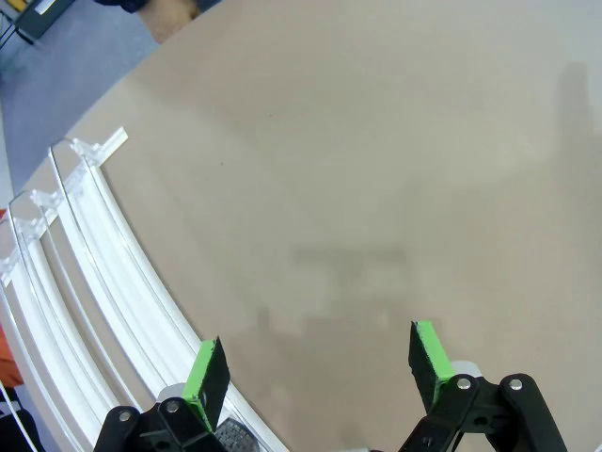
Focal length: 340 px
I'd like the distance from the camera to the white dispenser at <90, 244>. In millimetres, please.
276 millimetres
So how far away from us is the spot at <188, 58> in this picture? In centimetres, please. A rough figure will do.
29 centimetres
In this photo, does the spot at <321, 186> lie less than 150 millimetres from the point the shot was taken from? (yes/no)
no
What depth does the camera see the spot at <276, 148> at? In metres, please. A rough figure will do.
0.26 metres
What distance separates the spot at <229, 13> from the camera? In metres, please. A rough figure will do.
0.29 metres
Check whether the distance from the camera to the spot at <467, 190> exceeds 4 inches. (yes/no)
yes
